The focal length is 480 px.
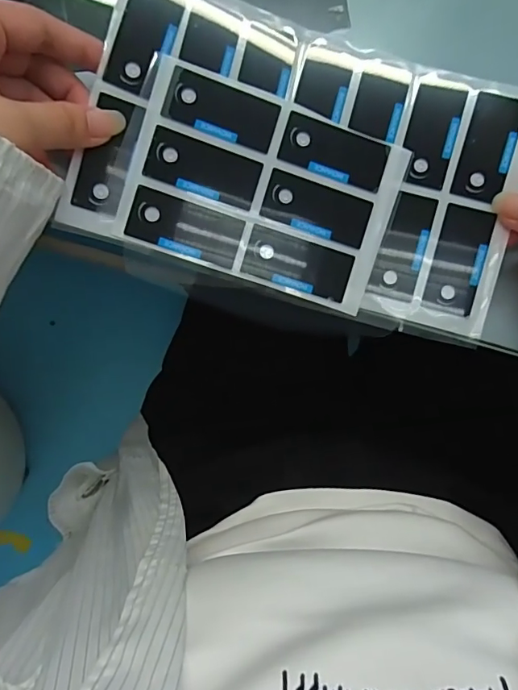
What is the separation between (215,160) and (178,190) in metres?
0.026

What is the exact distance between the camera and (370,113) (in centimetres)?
26.7

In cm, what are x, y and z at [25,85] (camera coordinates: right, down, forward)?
(-11.7, -13.0, 24.0)

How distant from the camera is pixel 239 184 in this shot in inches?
10.18

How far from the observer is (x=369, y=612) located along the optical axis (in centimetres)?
23.5

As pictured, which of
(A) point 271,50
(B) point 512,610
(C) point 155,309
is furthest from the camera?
(C) point 155,309

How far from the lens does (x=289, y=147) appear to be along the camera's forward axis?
0.855 feet

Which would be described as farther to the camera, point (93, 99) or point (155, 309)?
point (155, 309)

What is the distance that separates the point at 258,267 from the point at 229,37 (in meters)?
0.124

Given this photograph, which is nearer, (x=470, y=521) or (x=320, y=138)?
(x=320, y=138)

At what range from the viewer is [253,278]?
265 mm

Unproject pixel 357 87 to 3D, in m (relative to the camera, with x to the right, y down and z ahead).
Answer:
(0.055, -0.145, 0.266)

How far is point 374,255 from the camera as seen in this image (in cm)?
26.8

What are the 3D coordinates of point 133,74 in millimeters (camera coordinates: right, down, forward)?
(-65, -141, 248)

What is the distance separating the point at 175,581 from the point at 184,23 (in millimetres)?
291

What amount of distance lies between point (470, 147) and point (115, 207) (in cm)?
19.8

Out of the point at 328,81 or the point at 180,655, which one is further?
the point at 328,81

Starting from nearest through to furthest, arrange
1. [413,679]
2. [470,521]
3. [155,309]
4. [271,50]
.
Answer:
[413,679] < [271,50] < [470,521] < [155,309]

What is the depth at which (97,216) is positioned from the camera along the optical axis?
25.2 cm

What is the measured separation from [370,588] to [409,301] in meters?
0.155

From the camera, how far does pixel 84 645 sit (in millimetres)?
243

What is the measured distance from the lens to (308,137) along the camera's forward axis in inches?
10.29

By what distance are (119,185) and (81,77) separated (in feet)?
0.194
